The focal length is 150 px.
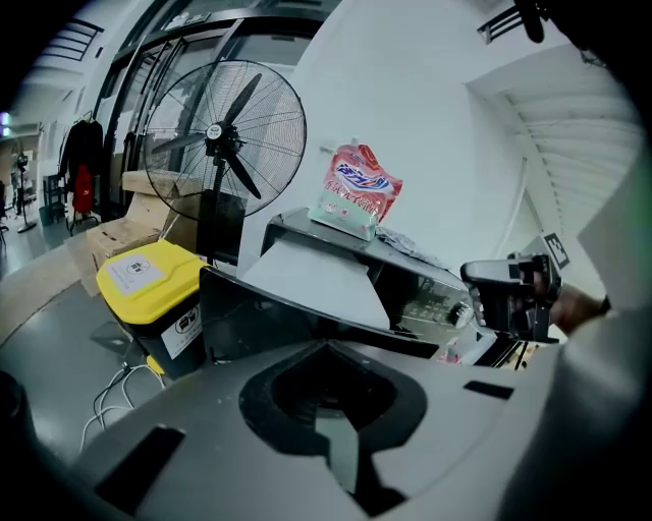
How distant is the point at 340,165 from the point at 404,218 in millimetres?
827

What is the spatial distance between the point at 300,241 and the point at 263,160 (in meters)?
0.68

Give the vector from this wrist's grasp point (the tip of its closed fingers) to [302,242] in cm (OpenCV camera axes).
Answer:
(-4.6, -8.4, 13.8)

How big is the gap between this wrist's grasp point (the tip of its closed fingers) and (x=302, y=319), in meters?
0.03

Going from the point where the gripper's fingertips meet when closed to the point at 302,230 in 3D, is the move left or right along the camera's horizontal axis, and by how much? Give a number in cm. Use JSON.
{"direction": "left", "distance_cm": 4.7}

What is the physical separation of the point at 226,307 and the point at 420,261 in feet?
1.54

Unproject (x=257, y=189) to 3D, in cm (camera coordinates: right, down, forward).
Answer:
(-31.4, -33.1, 63.6)

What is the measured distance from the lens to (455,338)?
0.36 metres

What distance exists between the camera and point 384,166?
85.1 cm

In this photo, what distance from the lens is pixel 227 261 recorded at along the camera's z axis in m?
1.40

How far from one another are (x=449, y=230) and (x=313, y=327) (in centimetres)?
141.0

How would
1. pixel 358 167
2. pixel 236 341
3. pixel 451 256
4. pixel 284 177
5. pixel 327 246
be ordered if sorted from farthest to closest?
pixel 451 256 > pixel 284 177 > pixel 358 167 > pixel 327 246 > pixel 236 341

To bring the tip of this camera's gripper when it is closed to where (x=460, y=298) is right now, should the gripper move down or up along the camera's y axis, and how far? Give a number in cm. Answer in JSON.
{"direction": "down", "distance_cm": 3.8}

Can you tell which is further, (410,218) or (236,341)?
(410,218)

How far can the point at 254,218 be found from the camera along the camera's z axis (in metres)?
0.94

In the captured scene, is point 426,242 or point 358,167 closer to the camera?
point 358,167

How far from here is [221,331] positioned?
0.11 meters

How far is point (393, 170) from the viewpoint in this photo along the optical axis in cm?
86.1

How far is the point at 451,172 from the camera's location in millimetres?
855

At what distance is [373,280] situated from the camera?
0.27m

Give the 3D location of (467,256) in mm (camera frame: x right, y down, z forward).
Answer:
(1321, -42, 1134)

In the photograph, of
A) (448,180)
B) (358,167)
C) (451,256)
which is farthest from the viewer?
(451,256)

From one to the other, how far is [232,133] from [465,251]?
72.85 inches

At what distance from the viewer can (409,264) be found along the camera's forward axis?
30.2 centimetres

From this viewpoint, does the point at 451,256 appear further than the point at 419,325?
Yes

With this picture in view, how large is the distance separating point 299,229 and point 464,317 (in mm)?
443

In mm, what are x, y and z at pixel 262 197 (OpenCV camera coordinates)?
(-302, -306, 676)
